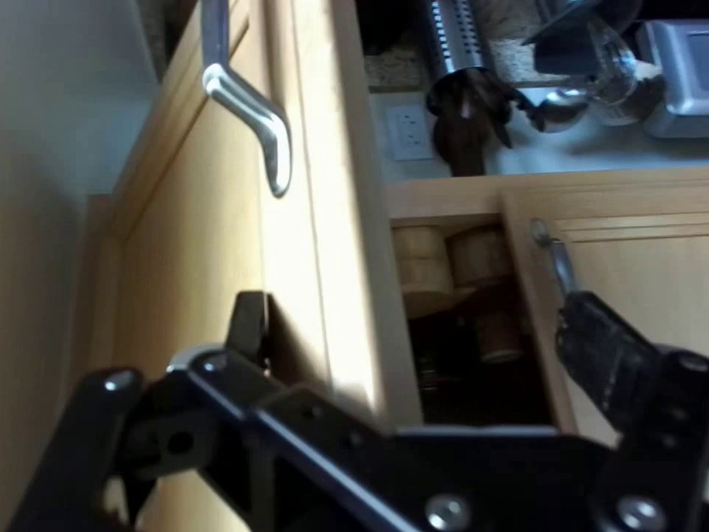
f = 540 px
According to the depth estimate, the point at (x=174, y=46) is 850 mm from the camera.
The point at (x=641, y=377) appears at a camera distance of 129 mm.
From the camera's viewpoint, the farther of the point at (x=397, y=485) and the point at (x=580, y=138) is the point at (x=580, y=138).
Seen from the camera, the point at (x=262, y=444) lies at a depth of 92 mm.
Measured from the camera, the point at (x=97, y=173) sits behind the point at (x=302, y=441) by 431 mm.
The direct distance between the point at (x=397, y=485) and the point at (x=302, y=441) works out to 18 mm.
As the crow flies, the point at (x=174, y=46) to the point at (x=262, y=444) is 892 mm.
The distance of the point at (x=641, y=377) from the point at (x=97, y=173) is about 513 mm.
